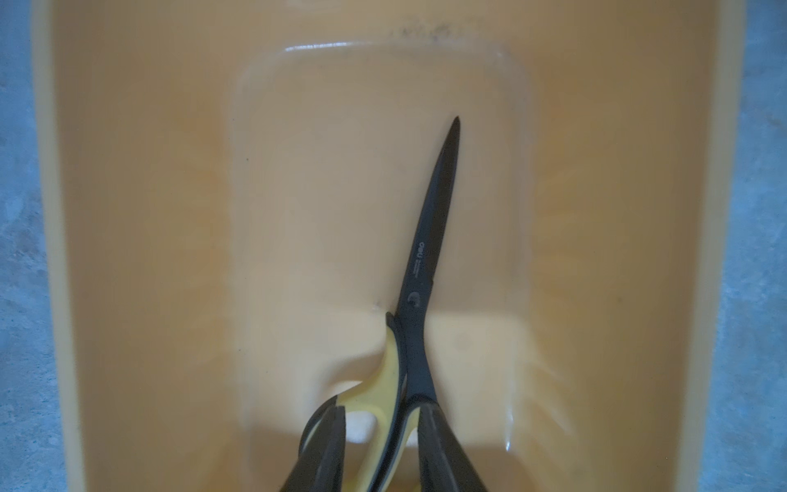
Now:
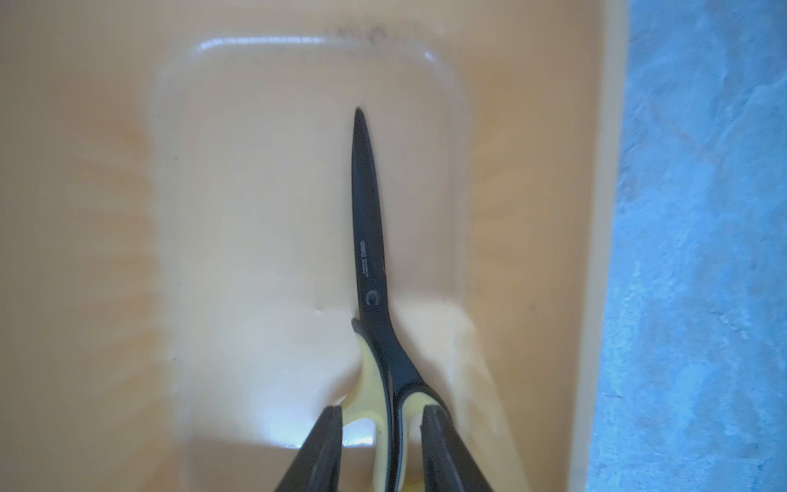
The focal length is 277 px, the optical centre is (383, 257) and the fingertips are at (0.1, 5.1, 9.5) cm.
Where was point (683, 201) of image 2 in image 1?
[775, 193]
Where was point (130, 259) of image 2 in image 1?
[206, 253]
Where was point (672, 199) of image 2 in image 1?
[763, 190]
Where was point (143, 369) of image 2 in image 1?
[214, 356]
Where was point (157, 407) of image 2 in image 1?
[223, 396]
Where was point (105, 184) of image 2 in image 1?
[190, 182]
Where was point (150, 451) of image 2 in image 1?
[217, 434]
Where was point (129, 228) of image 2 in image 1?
[205, 224]
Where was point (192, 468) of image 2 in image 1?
[250, 454]
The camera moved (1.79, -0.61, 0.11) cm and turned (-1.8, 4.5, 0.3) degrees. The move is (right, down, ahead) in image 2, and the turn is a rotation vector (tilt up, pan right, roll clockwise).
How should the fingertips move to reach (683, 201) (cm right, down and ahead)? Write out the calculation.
Match in image 1: (775, 193)
Lens distortion: small
With the camera's turn undone = (775, 193) rotated by (1.8, -4.5, -0.3) degrees = (718, 189)
Parallax in x = 718 - 683 = 35 px
Pixels from centre = 718 - 383 = 335 px
Depth = (focal length × move right - pixels from centre × move ahead) / parallax = (277 × 1.79 - 335 × 0.11) / 35 = (495.83 - 36.85) / 35 = 458.98 / 35 = 13.1 cm
Right of the camera ≈ 14.3 cm
Down from the camera ≈ -2.5 cm
From the fingertips = (right, down, depth) - fingertips = (14.3, -2.5, 13.1) - (0.1, 5.1, 9.5) = (14.2, -7.6, 3.6) cm
Between the fingers? no
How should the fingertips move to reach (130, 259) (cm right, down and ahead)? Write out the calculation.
Match in image 1: (206, 253)
Lens distortion: small
With the camera's turn undone = (206, 253) rotated by (1.8, -4.5, -0.3) degrees = (173, 245)
Parallax in x = 173 - 130 = 43 px
Pixels from centre = 173 - 383 = -210 px
Depth = (focal length × move right - pixels from centre × move ahead) / parallax = (277 × 1.79 - (-210) × 0.11) / 43 = (495.83 - (-23.1)) / 43 = 518.93 / 43 = 12.1 cm
Right of the camera = (x - centre x) × depth / focal length = (130 - 383) × 12.1 / 277 = -11.1 cm
Down from the camera = (y - centre y) × depth / focal length = (259 - 257) × 12.1 / 277 = 0.1 cm
From the fingertips = (right, down, depth) - fingertips = (-11.1, 0.1, 12.1) - (0.1, 5.1, 9.5) = (-11.2, -5.0, 2.6) cm
Between the fingers? no
